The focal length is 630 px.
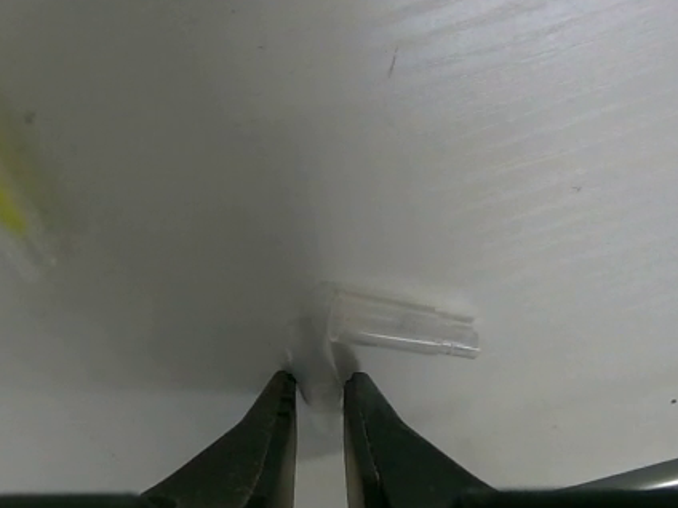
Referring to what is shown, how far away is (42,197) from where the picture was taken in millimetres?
106

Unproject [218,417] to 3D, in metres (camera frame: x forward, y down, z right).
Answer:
(0.149, 0.040, -0.029)

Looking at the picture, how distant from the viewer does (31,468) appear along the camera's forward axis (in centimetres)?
15.6

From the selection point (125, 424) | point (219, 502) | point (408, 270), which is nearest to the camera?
point (219, 502)

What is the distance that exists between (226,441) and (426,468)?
0.105ft

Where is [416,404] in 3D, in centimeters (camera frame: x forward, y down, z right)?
(15.3, 3.7, 1.9)

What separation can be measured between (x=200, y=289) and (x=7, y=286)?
3.6 centimetres

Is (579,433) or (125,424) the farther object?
(579,433)

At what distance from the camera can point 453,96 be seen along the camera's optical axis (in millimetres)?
102

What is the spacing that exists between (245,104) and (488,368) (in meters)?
0.085

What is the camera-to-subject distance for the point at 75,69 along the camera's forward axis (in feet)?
0.304

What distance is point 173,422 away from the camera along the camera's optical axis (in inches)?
5.87

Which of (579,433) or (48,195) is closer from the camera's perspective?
(48,195)

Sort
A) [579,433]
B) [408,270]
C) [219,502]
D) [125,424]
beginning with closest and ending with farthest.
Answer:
[219,502] < [408,270] < [125,424] < [579,433]

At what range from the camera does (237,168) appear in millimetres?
106

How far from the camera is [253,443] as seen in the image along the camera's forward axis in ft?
0.313

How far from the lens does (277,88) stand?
0.098 meters

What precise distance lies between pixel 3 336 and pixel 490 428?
0.386 feet

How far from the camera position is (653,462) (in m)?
0.183

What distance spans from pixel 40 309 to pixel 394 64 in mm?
82

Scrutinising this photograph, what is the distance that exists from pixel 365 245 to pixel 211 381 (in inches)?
1.98

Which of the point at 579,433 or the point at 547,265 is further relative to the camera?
the point at 579,433

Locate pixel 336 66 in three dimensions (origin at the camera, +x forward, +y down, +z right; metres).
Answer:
(0.096, -0.028, 0.000)
